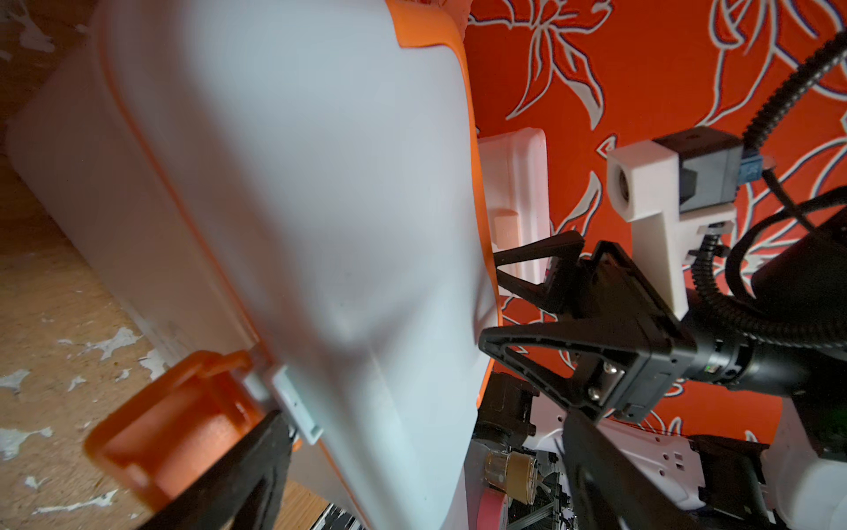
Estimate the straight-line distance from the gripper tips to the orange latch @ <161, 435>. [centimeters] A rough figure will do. 7
